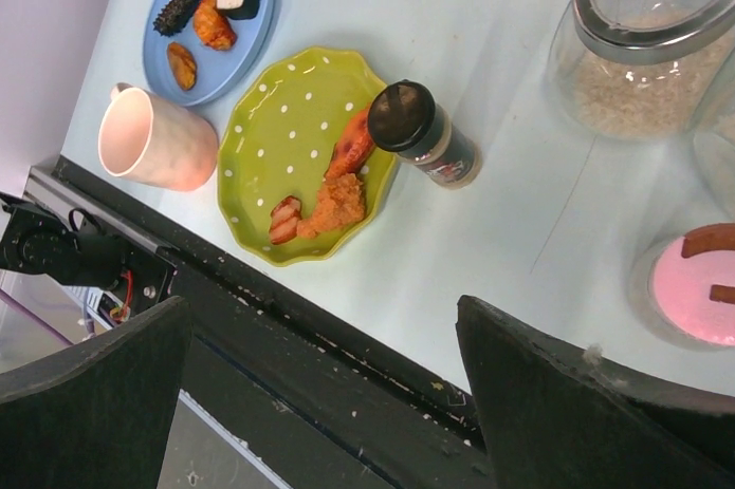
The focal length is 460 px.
Input: A crop window is centered on the pink-lidded jar. To re-center it on the pink cup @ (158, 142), which way should it slide, right or left?
Output: left
Input: If this shot were displayed unmirrored, unlike a selfie preview, is the black-capped spice bottle @ (412, 131) on the left or right of the pink-lidded jar?
Output: left
Input: Someone faces the lens and wants the black-capped spice bottle @ (412, 131). Starting from the pink cup, which way should they reach, their left or right?
Output: left
Input: If this were one lens of a stereo pair, which would show the smaller disparity between left and right images: the pink cup or the pink-lidded jar?
Output: the pink cup
Input: A person stands in front of the camera, facing it. Which of their hands, left or right, is farther from the blue plate @ (223, 67)?
Output: left
Input: Would a gripper entering from the left border of the photo reach the blue plate @ (223, 67) sooner than one entering from the right border?
Output: yes
